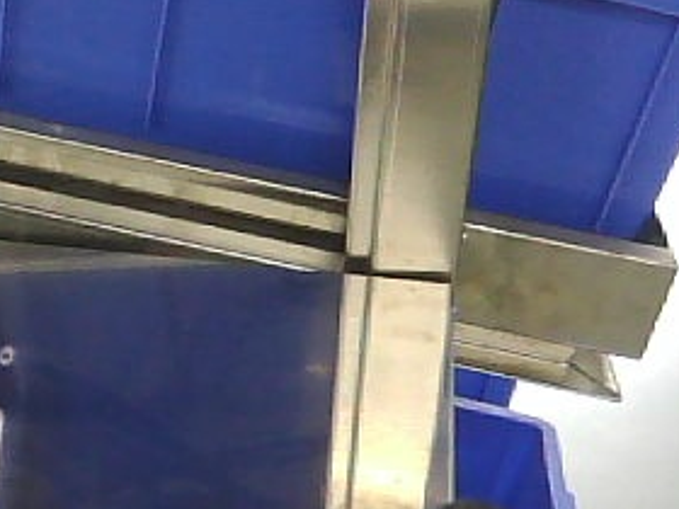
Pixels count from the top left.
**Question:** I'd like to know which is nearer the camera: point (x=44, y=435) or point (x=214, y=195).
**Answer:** point (x=44, y=435)

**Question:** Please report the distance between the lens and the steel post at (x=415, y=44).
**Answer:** 632 mm

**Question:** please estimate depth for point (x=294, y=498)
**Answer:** 509 mm

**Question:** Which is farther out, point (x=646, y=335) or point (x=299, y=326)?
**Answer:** point (x=646, y=335)

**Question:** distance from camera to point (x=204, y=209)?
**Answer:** 736 mm

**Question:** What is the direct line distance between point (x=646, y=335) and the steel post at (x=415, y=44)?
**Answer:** 250 mm

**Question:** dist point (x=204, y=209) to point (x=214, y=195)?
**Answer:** 12 mm

